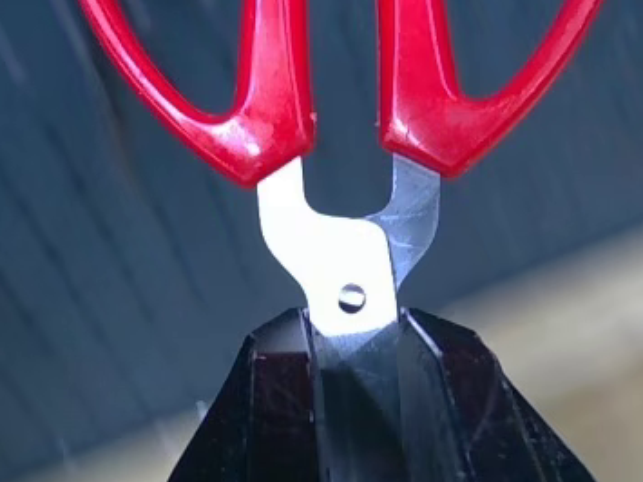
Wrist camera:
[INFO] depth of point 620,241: 374 mm
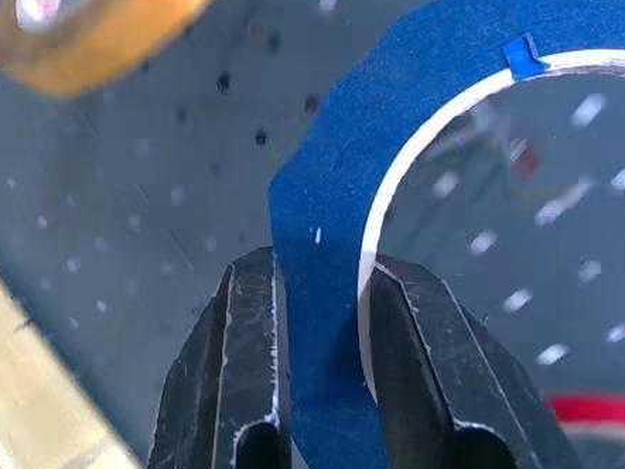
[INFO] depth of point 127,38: 110 mm
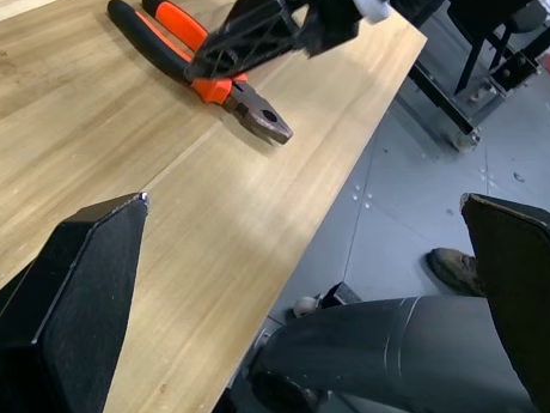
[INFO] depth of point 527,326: 82 mm
